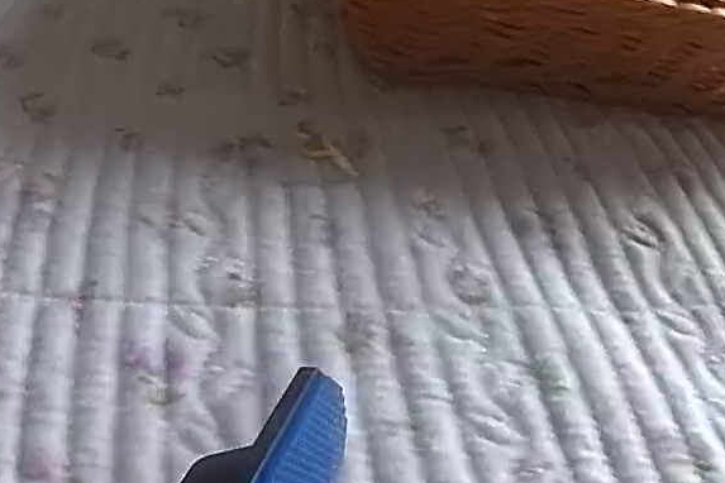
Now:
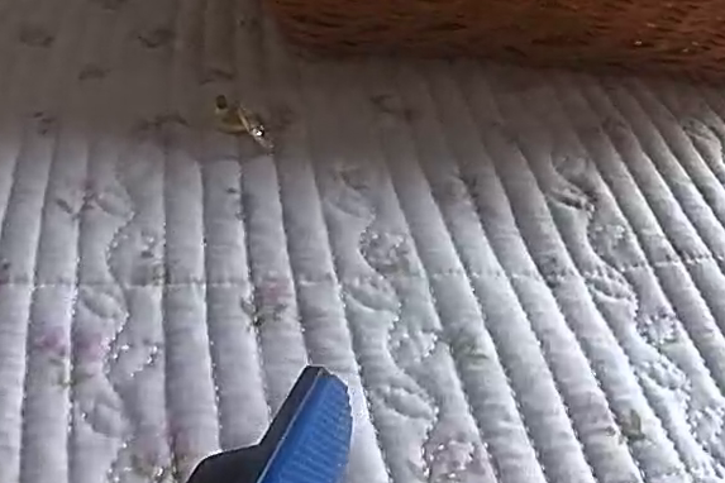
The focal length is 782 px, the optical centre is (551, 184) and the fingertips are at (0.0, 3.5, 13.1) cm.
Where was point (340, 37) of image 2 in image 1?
[414, 66]
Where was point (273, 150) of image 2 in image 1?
[356, 178]
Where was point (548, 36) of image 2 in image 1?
[613, 74]
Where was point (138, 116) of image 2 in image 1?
[220, 137]
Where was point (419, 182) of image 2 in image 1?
[497, 215]
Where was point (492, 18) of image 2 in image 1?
[564, 56]
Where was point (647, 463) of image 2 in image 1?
out of view
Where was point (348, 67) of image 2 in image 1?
[421, 96]
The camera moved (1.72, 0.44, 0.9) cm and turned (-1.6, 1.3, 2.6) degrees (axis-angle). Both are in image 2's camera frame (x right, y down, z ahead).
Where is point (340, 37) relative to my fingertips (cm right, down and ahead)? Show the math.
Same point in image 1: (414, 66)
Lens distortion: too large to triangulate
Estimated depth ≈ 25.2 cm
Right of the camera ≈ -7.0 cm
Down from the camera ≈ -4.9 cm
From the fingertips = (right, down, depth) − fingertips = (-7.0, -4.9, 25.2) − (0.0, 3.5, 13.1) = (-7.0, -8.4, 12.1) cm
Is that point where the fingertips would close? no
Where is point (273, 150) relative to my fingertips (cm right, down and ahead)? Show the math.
Same point in image 1: (356, 178)
Lens distortion: too large to triangulate
Estimated depth ≈ 21.4 cm
Right of the camera ≈ -8.0 cm
Down from the camera ≈ -1.0 cm
From the fingertips = (right, down, depth) − fingertips = (-8.0, -1.0, 21.4) − (0.0, 3.5, 13.1) = (-8.0, -4.5, 8.3) cm
Is that point where the fingertips would close? no
